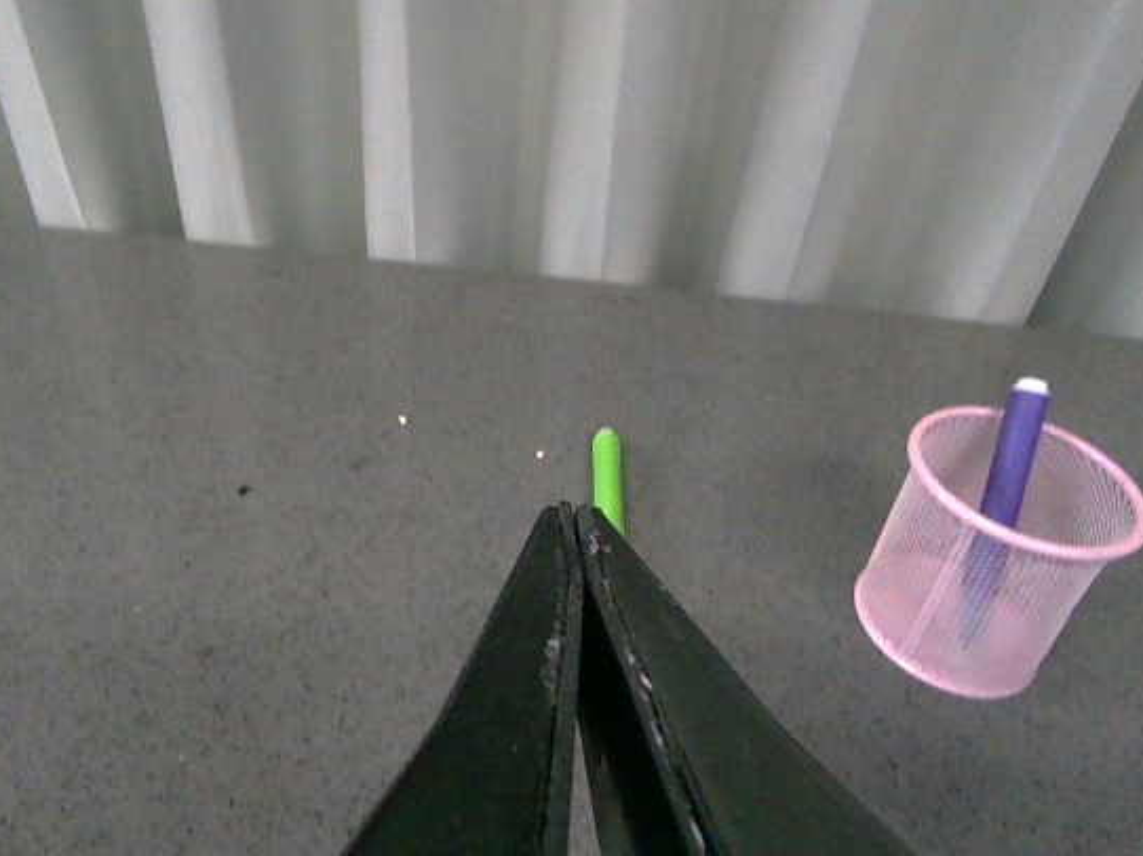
Input: Give me the depth of the cup at pixel (x=1000, y=555).
Output: 0.326 m
Input: How long is the cup at pixel (x=1000, y=555) please?
Output: 0.128 m
